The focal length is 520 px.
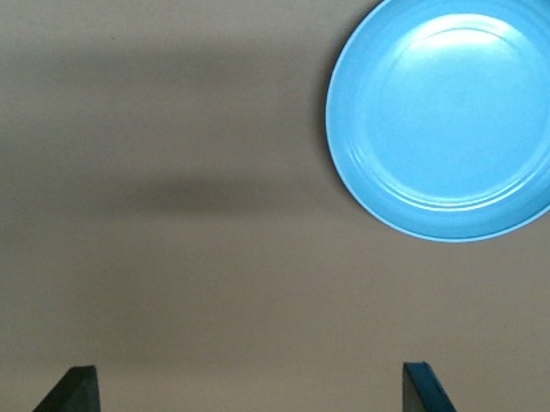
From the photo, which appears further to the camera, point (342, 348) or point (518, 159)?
point (342, 348)

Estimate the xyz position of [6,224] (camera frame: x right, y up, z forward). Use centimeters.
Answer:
(-23.0, -1.6, 44.6)

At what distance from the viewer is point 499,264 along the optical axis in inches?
16.81

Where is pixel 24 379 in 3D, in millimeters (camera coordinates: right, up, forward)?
(-242, -167, 509)

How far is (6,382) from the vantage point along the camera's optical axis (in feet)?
1.679

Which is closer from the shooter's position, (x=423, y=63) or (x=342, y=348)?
(x=423, y=63)

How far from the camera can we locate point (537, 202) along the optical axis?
0.384m

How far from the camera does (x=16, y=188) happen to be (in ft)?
1.420

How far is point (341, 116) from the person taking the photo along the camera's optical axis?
376mm

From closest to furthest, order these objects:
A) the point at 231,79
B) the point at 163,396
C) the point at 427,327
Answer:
the point at 231,79 → the point at 427,327 → the point at 163,396

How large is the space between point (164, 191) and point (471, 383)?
32.5 centimetres

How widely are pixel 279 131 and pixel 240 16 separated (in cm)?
9.0

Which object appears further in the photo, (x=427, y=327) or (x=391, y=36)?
(x=427, y=327)

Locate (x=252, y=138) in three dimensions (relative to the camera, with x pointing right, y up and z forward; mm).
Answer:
(-17, 53, 402)

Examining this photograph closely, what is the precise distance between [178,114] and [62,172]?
111 mm

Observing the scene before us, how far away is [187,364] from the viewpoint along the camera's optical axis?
487 millimetres

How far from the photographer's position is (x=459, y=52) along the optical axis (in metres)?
0.364

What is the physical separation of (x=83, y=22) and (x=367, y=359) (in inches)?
14.49

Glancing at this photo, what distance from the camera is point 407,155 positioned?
0.393 m

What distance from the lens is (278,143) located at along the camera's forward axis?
40.3 centimetres

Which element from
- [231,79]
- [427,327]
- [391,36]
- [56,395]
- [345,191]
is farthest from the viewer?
[427,327]

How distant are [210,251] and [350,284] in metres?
0.123
